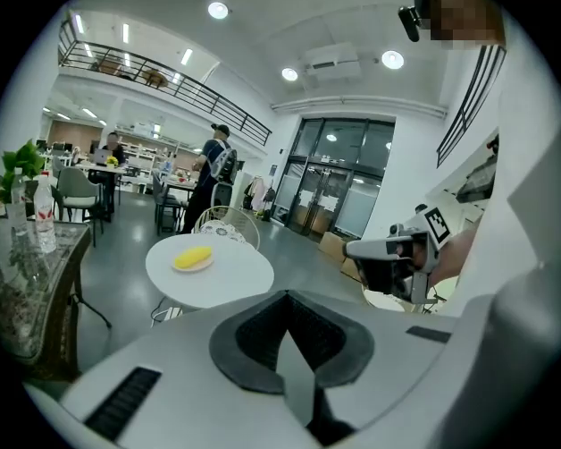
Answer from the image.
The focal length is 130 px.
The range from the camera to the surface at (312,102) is 12.5 ft.
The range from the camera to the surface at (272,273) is 1.8 ft.
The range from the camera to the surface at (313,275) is 7.2 ft.
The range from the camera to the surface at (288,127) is 15.6 ft.
